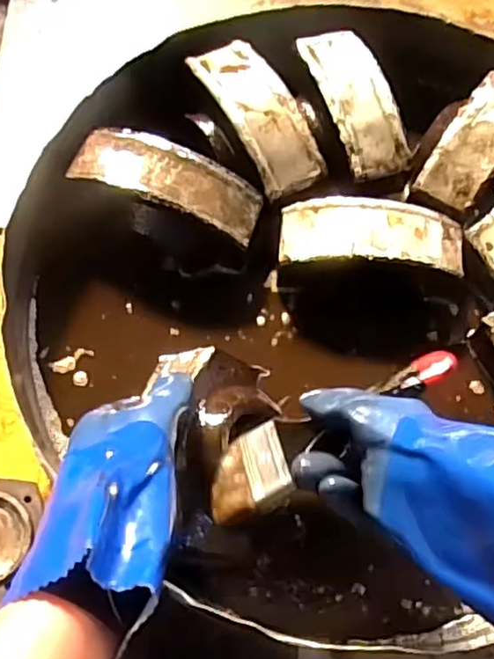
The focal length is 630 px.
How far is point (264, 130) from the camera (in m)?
0.574
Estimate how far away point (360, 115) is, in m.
0.590
